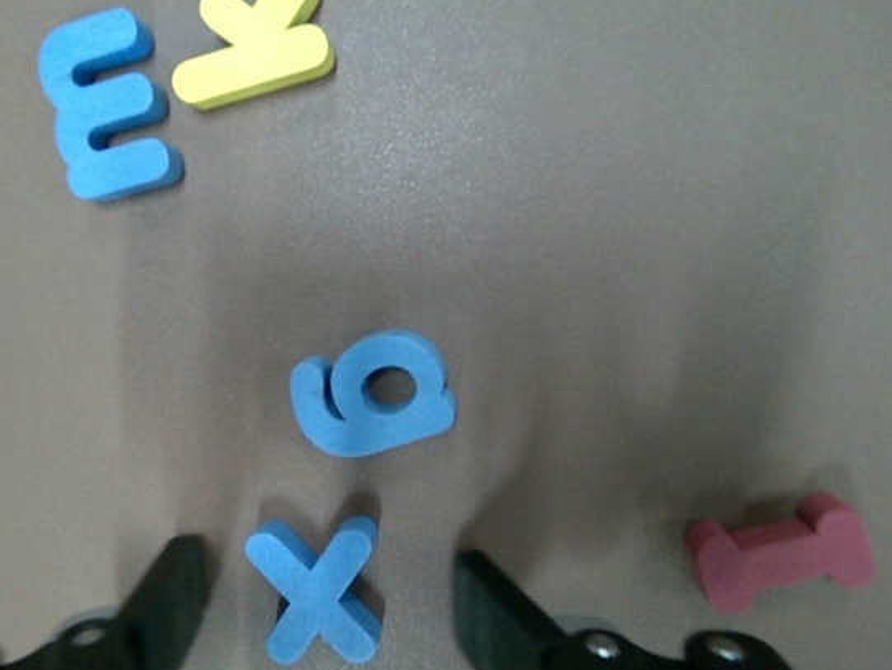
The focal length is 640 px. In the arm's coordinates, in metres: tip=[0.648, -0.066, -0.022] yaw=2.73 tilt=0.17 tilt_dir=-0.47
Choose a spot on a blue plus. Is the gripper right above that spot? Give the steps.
Blue plus: pixel (315, 581)
Going straight down, the gripper lands at: (330, 560)
Error right in the picture ≈ 0.003 m
Error up in the picture ≈ 0.007 m, after correcting for the viewing angle (in raw pixels, the point is below the landing spot)
Picture right, in the arm's axes = (cos(yaw), sin(yaw)) = (cos(2.73), sin(2.73)) = (-0.916, 0.400)
Picture up, in the arm's axes = (-sin(yaw), cos(yaw)) = (-0.400, -0.916)
Move = error right · picture right + error up · picture up = 0.003 · (-0.916, 0.400) + 0.007 · (-0.400, -0.916) = (-0.006, -0.005) m
New position = tip + move = (0.648, -0.066) + (-0.006, -0.005) = (0.642, -0.071) m
Distance to move = √((-0.006)² + (-0.005)²) = 0.008 m
Lined up (within 0.02 m)? 0.008 < 0.02, so yes
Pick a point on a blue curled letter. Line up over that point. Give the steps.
Blue curled letter: pixel (345, 423)
Going straight down, the gripper lands at: (330, 560)
Error right in the picture ≈ 0.010 m
Error up in the picture ≈ 0.042 m
Picture right, in the arm's axes = (cos(yaw), sin(yaw)) = (cos(2.73), sin(2.73)) = (-0.916, 0.400)
Picture up, in the arm's axes = (-sin(yaw), cos(yaw)) = (-0.400, -0.916)
Move = error right · picture right + error up · picture up = 0.010 · (-0.916, 0.400) + 0.042 · (-0.400, -0.916) = (-0.026, -0.034) m
New position = tip + move = (0.648, -0.066) + (-0.026, -0.034) = (0.622, -0.100) m
Distance to move = √((-0.026)² + (-0.034)²) = 0.043 m
Lined up before moving (within 0.02 m)? 0.043 ≥ 0.02, so no
